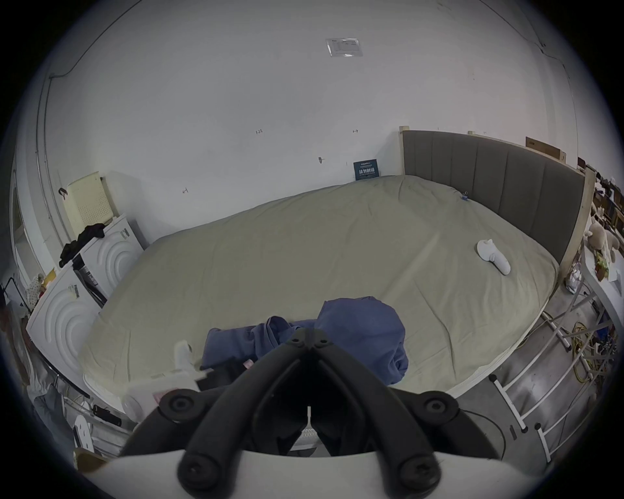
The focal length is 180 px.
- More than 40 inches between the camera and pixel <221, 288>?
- no
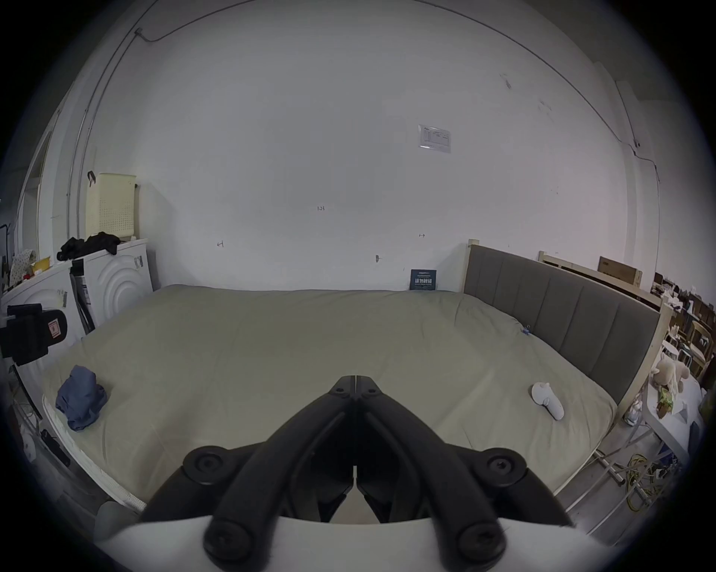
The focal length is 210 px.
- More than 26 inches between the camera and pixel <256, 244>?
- yes
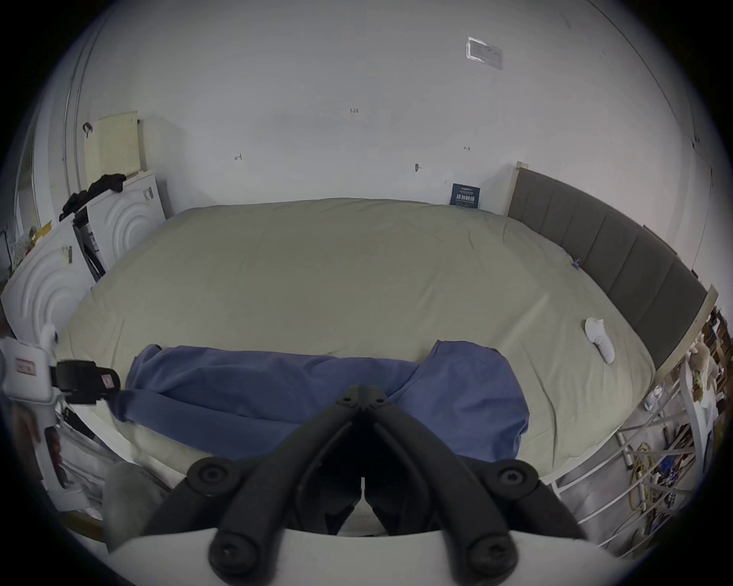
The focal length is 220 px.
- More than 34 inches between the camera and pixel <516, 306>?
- no
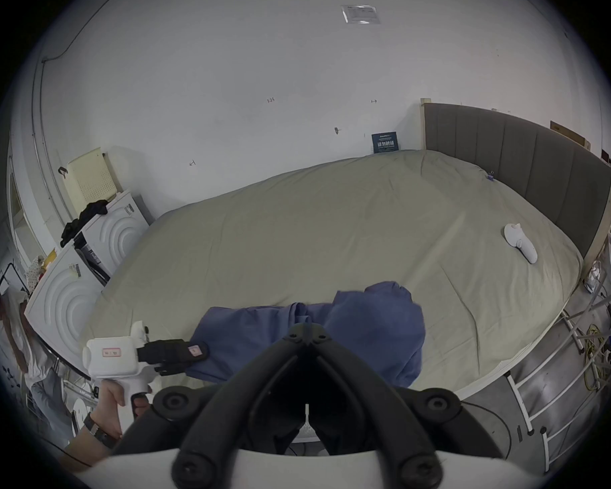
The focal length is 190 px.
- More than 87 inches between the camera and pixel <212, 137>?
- no
